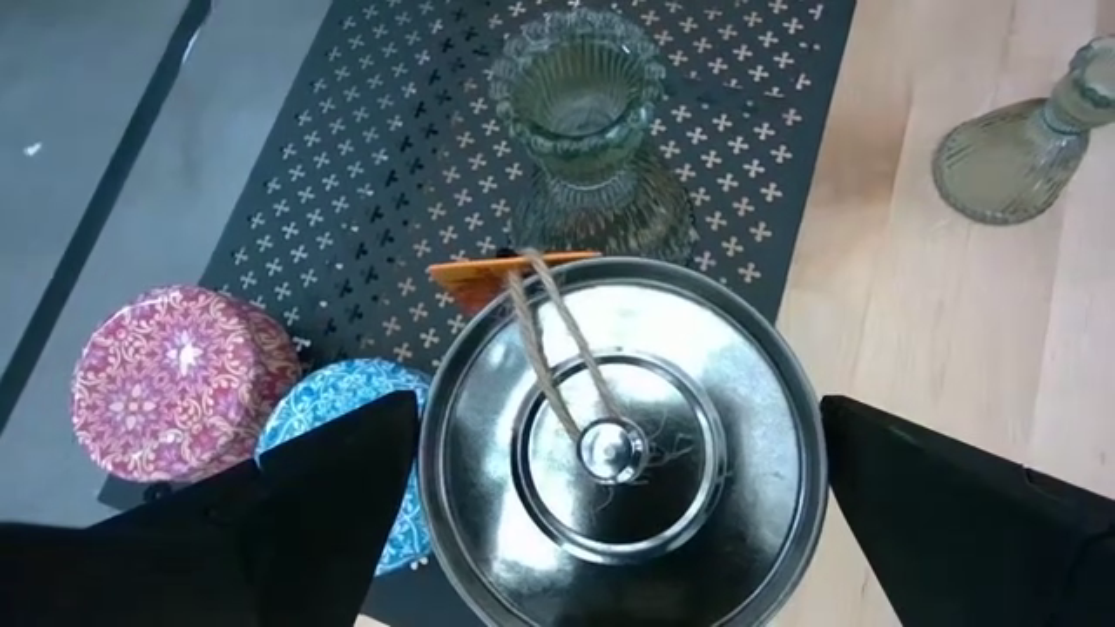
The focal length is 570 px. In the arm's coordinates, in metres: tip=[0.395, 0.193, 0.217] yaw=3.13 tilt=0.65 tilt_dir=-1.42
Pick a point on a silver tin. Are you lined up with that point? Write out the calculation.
Silver tin: at (640, 525)
Going straight down, the gripper lands at: (614, 417)
Gap right in the image ≈ 0.004 m
Gap up in the image ≈ -0.019 m
Image right, in the arm's axes = (cos(yaw), sin(yaw)) = (cos(3.13), sin(3.13)) = (-1.000, 0.012)
Image up, in the arm's axes = (-sin(yaw), cos(yaw)) = (-0.012, -1.000)
Move = gap right * image right + gap up * image up = 0.004 * (-1.000, 0.012) + (-0.019) * (-0.012, -1.000) = (-0.004, 0.019) m
Goal = tip + move = (0.395, 0.193) + (-0.004, 0.019) = (0.391, 0.212) m
Length of the move = sqrt((-0.004)^2 + 0.019^2) = 0.019 m
Lined up (within 0.02 m)? 0.019 < 0.02, so yes
